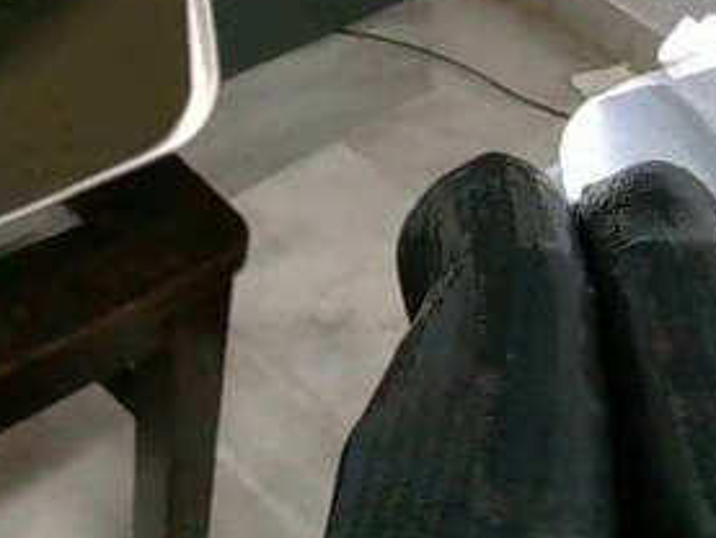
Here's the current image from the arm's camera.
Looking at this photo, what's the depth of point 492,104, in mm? around 1330 mm
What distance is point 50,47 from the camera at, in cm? around 38.7 cm
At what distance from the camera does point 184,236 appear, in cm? around 55.5 cm
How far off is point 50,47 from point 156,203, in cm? around 18.5 cm
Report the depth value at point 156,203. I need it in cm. around 56.7 cm
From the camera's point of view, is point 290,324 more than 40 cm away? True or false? true
